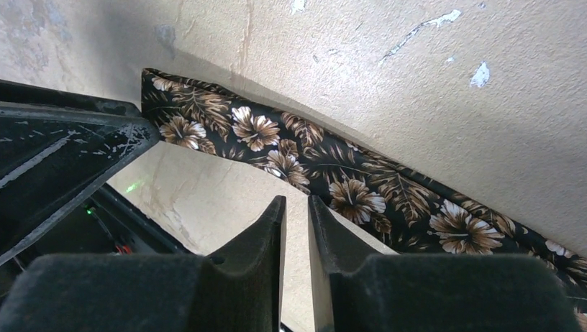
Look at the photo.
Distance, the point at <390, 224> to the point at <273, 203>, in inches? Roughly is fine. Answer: 2 in
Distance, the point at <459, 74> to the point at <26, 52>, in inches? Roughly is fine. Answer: 13 in
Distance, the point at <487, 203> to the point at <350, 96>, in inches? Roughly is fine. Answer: 3 in
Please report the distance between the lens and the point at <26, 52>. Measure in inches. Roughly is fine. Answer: 10 in
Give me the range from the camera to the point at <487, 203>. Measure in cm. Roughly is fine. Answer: 12 cm
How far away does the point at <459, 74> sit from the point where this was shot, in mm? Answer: 103 mm
